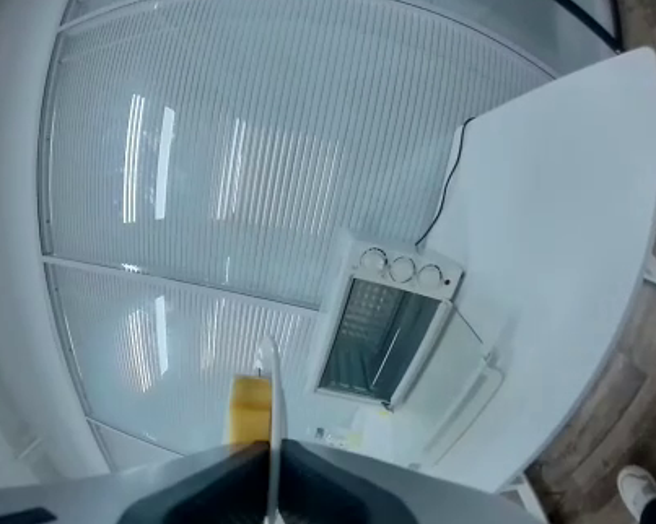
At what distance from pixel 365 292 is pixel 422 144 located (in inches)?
19.12

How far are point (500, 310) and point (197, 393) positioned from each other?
1.122m

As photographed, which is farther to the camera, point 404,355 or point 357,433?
point 357,433

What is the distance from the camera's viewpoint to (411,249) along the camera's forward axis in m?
0.574

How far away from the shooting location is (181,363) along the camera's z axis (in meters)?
0.853

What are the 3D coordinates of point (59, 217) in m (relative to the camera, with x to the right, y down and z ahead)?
(-1.117, -0.273, 0.693)

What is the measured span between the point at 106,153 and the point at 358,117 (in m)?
0.873

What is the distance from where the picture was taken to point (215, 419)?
3.019 feet

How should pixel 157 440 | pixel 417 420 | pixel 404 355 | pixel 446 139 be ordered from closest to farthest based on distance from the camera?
pixel 417 420 < pixel 404 355 < pixel 446 139 < pixel 157 440

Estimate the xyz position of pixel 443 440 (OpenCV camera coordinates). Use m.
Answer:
(0.232, 0.311, 0.375)

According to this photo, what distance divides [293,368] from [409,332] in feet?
1.579

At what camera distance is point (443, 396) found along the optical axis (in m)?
0.464

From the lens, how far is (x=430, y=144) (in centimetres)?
74.5

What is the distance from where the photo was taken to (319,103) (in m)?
0.708

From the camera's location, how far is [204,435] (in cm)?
94.2

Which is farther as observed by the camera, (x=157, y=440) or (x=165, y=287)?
(x=157, y=440)

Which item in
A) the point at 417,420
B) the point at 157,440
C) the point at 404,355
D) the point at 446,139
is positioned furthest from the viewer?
the point at 157,440

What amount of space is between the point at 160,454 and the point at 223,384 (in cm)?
87.4

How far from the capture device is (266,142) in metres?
0.723

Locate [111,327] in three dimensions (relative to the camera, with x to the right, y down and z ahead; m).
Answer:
(-0.959, 0.255, 0.804)

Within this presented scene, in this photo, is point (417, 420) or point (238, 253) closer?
point (417, 420)

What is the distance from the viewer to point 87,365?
83.4 centimetres

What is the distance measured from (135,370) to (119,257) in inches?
21.84
